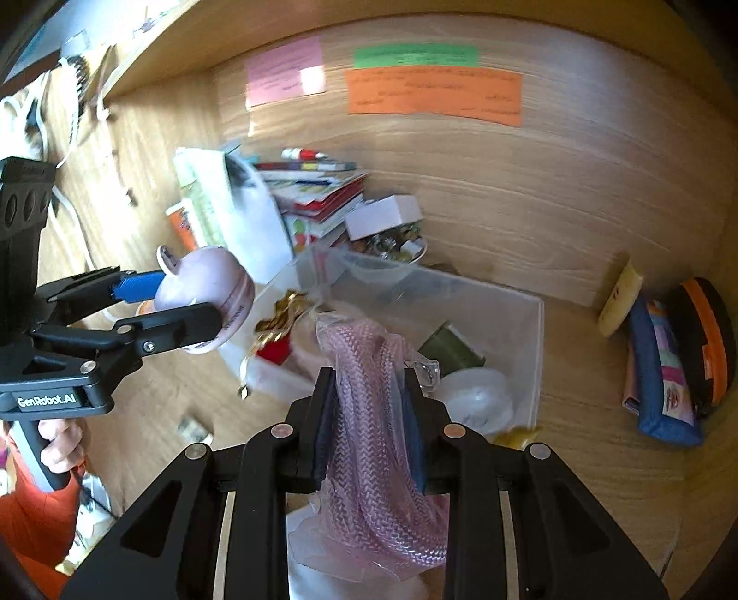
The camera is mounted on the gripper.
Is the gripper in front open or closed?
It is partly open, with a pink braided item between its jaws.
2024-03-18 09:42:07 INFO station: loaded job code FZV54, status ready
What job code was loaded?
Job code FZV54
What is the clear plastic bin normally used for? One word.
Storage
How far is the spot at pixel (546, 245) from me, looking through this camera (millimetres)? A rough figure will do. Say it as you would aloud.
Two hundred ninety-two millimetres.
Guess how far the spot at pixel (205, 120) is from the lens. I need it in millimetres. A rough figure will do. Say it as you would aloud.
Three hundred forty-five millimetres.
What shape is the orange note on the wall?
It is a wide rectangle.
